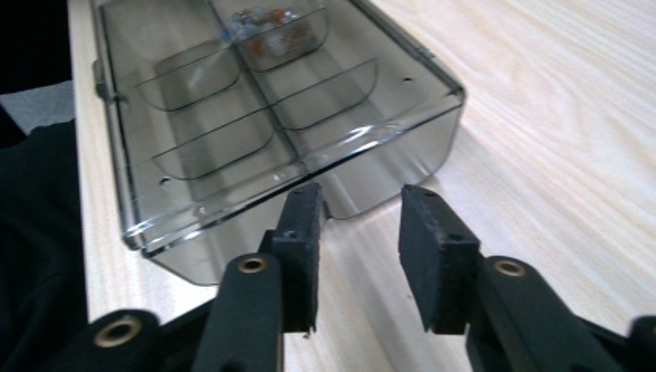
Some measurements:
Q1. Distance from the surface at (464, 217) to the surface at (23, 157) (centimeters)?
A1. 35.2cm

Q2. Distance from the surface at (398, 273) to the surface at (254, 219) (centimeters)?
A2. 6.2cm

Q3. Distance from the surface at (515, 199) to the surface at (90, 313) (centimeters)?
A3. 19.1cm

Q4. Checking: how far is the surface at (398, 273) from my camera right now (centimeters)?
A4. 13.6cm

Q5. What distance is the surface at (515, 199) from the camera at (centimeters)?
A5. 14.7cm

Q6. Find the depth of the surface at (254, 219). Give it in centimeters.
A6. 11.6cm

